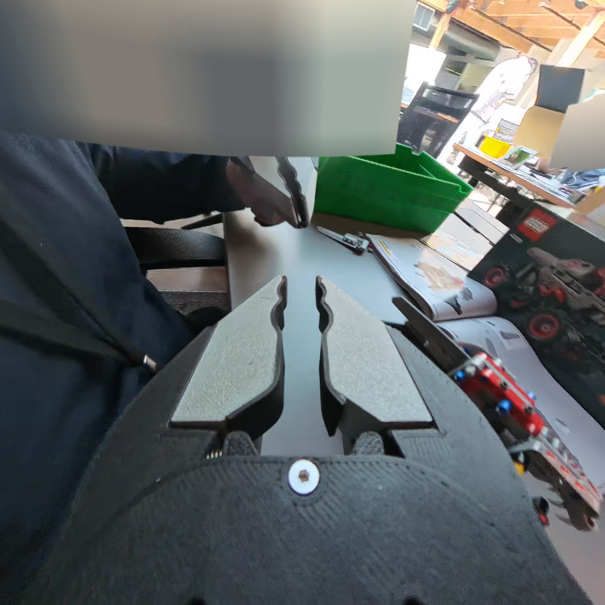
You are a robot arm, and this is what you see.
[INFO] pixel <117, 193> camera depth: 0.331 m
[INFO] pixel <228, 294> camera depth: 0.282 m
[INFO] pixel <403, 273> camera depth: 0.375 m
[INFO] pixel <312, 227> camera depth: 0.419 m
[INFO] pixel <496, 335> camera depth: 0.319 m
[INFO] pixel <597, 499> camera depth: 0.141 m
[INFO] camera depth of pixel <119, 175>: 0.319 m
